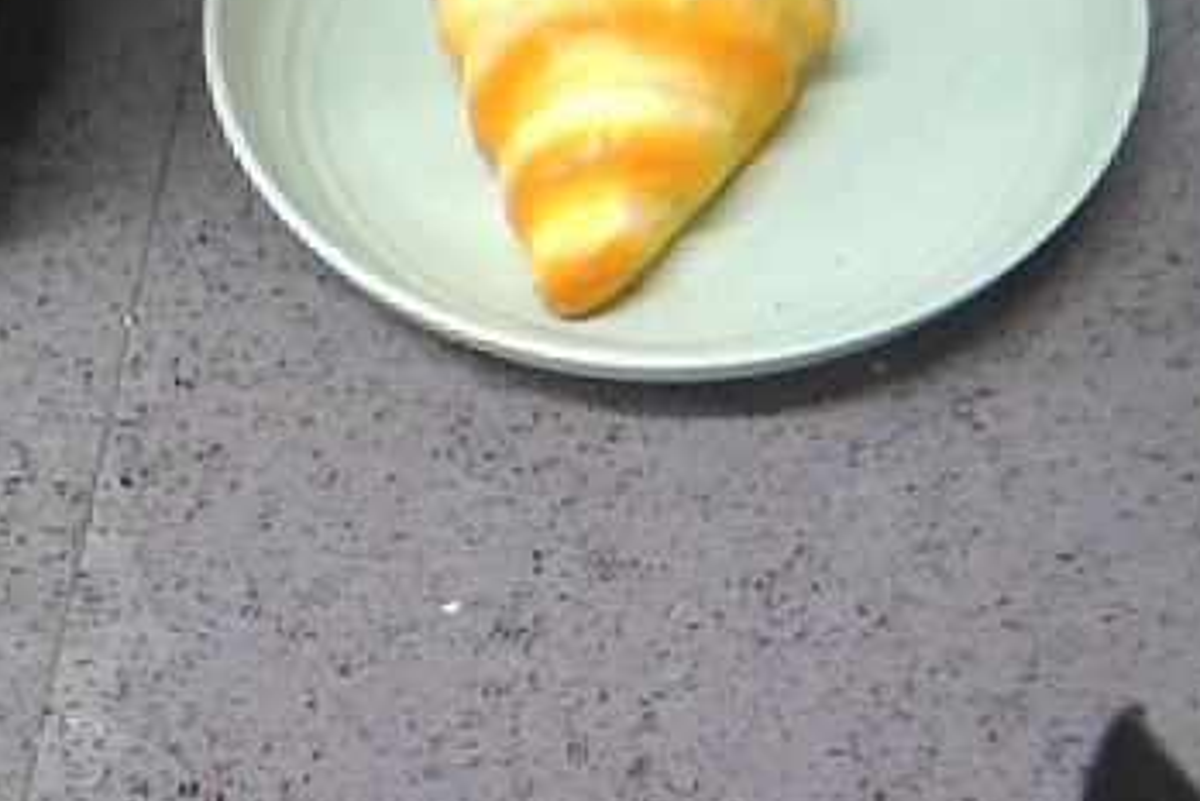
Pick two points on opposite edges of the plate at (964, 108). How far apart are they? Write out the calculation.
Physical size ≈ 19.3 cm
Edge pixels: (204, 34), (1146, 34)
Size in pixels = 1146 - 204 = 942 px
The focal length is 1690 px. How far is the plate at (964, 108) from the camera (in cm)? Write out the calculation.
Distance = focal length · physical size / size in pixels = 1690 · 19.3 / 942 = 34.6 cm
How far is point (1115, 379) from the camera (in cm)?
33.5
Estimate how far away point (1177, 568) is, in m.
0.31
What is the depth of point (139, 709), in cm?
31.0
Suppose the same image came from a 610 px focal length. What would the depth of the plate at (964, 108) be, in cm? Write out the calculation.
Distance = focal length · physical size / size in pixels = 610 · 19.3 / 942 = 12.5 cm
